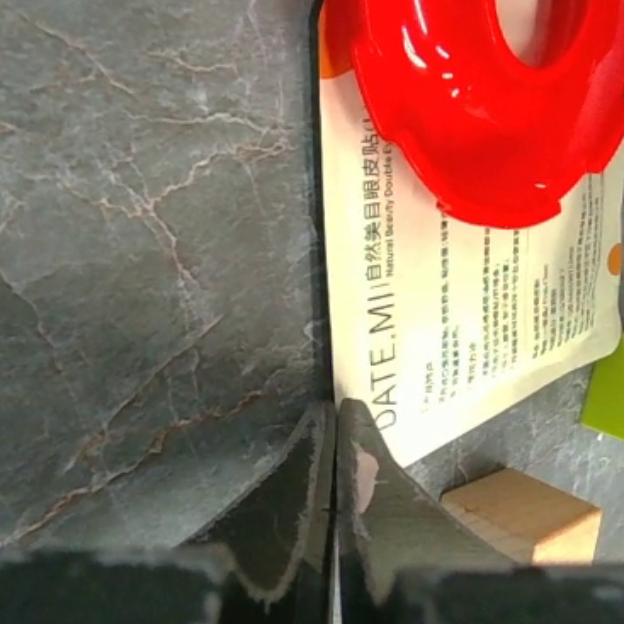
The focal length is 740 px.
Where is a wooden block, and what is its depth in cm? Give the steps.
Position in the image: (531, 519)
Edge pixels: (456, 488), (594, 551)
Size in the image = sqrt((594 - 456)^2 + (551 - 488)^2) = 152 px
Actual size: about 3.7 cm
Distance from the camera = focal length * actual size / size in the image = 740 * 3.7 / 152 = 18.0 cm
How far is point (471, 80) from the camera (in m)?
0.134
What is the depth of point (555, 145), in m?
0.156
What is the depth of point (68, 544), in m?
0.120
